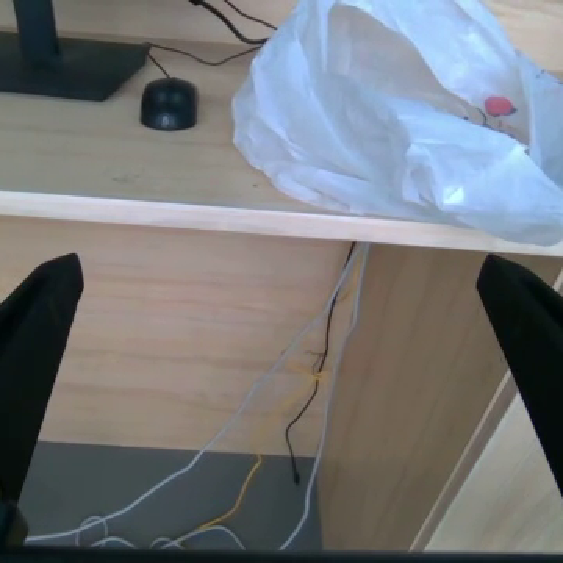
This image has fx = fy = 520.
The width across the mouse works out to 5 centimetres.
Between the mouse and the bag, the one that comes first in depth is the bag.
